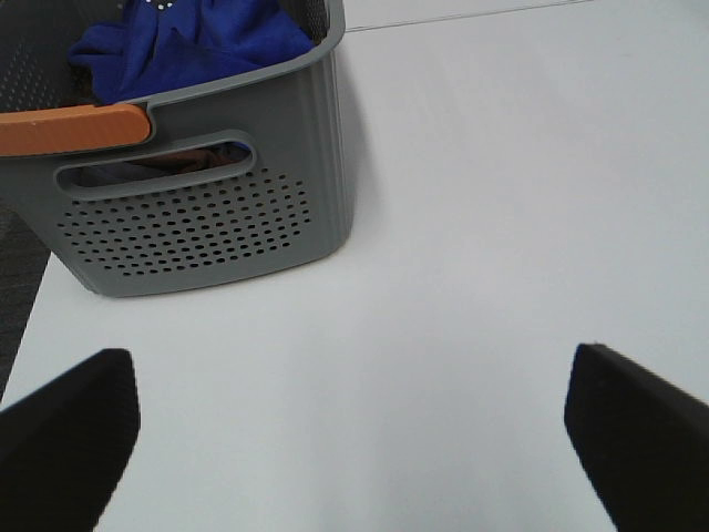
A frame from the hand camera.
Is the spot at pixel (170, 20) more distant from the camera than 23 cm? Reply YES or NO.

YES

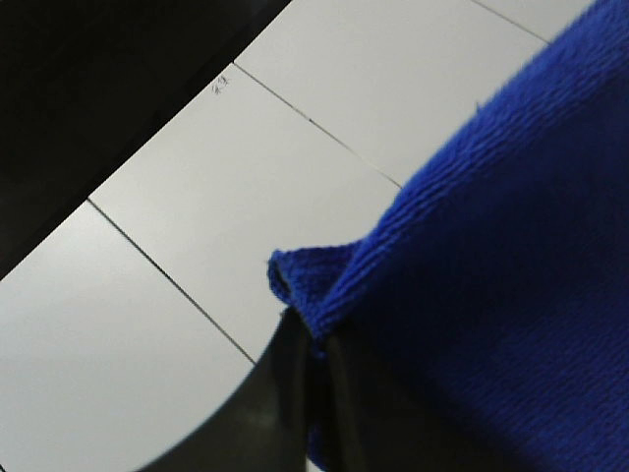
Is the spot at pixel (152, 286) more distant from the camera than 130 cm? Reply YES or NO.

NO

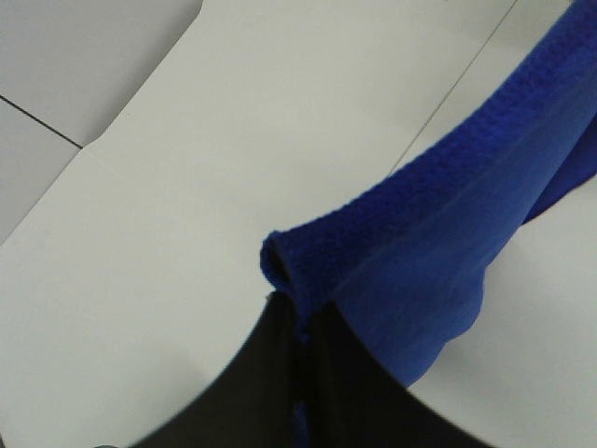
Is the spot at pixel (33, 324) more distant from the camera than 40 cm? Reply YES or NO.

YES

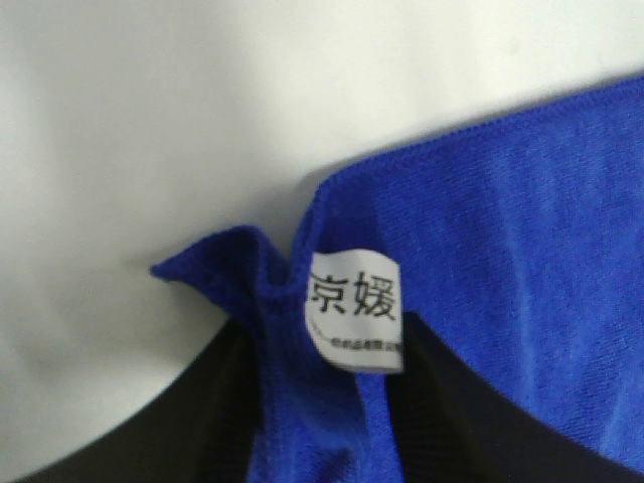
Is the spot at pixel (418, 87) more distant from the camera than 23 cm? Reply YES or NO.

NO

